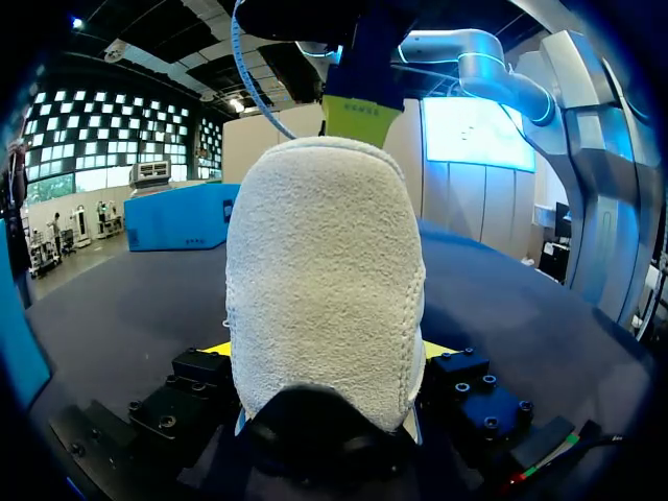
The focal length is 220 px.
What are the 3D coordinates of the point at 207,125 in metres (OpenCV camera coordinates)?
(-4.167, -4.329, 5.552)

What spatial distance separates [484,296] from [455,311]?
6.4 cm

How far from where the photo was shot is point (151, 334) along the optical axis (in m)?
0.143

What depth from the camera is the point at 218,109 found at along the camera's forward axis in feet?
17.915

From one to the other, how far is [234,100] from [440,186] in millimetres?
6766

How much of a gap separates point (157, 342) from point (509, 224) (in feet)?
9.202

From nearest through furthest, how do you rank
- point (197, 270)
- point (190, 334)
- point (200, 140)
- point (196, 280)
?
point (190, 334) → point (196, 280) → point (197, 270) → point (200, 140)

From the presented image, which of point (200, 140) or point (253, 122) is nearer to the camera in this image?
point (253, 122)

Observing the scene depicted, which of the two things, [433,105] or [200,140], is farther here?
[200,140]

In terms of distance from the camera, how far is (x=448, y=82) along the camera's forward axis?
11.317ft

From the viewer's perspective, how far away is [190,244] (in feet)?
1.368

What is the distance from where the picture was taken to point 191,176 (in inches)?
220.82

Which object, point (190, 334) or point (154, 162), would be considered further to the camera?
point (154, 162)

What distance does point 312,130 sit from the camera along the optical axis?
2.104 metres

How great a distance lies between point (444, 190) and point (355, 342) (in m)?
2.414

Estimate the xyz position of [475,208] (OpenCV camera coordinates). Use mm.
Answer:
(1580, -523, 2029)

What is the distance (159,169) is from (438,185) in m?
3.555

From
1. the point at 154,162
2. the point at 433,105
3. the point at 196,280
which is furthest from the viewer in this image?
the point at 154,162

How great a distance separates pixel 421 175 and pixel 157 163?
3.372 m

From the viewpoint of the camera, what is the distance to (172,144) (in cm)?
478.1

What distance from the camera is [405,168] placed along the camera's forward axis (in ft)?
6.719

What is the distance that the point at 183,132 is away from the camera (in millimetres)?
4945

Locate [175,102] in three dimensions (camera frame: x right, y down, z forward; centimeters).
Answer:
(-482.1, -471.4, 424.6)
